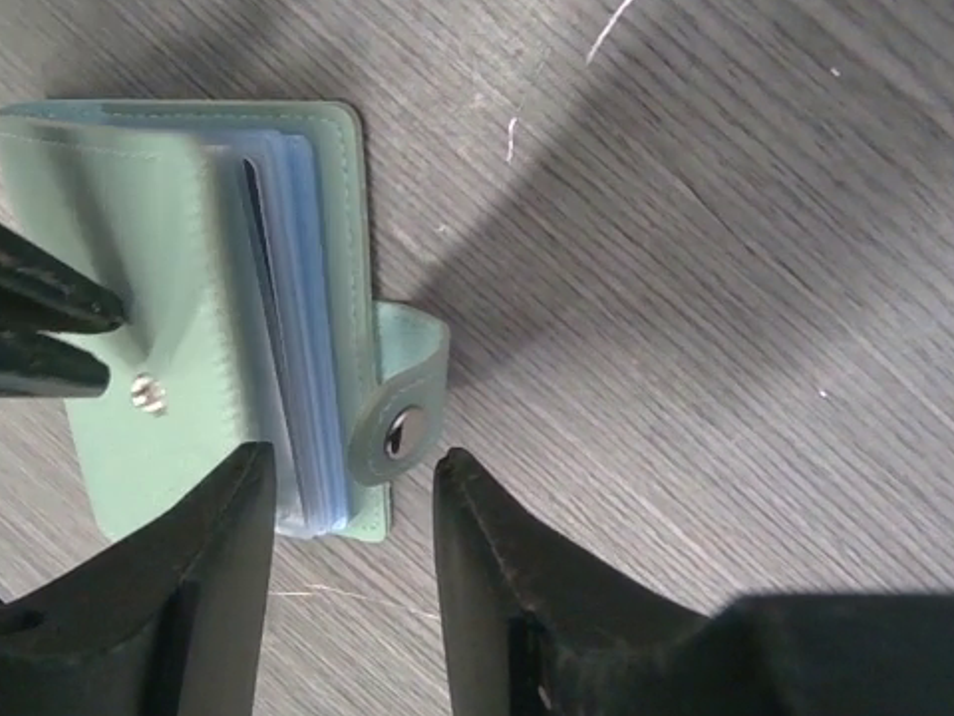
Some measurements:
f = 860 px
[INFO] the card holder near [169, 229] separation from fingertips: 5 cm
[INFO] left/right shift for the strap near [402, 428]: right by 1 cm
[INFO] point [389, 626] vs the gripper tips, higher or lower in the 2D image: lower
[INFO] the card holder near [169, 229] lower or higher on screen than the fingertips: higher
